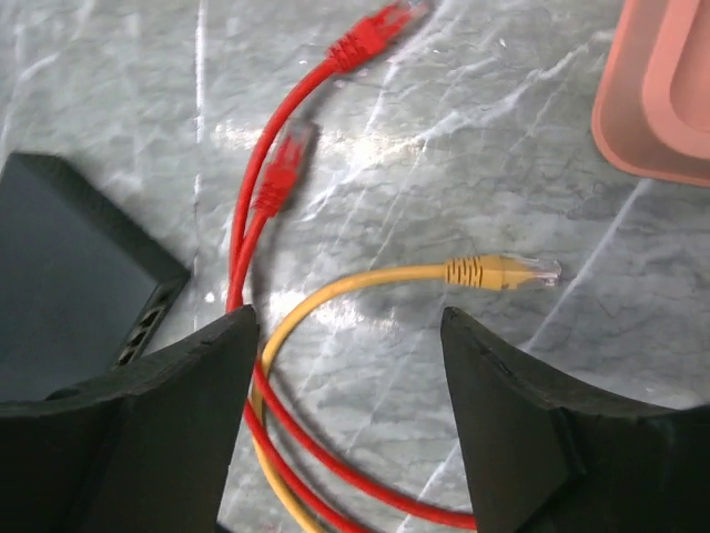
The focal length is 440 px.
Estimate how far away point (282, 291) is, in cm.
21.0
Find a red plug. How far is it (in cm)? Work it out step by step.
Location: (282, 171)
Endpoints: (261, 214), (308, 121)
Apparent size = √((308 - 261)² + (214 - 121)²) = 104 px
True size ≈ 4.6 cm
Distance from the camera = focal length · true size / apparent size = 440 · 4.6 / 104 = 19.5 cm
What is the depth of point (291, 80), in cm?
19.1
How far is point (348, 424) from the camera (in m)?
0.213
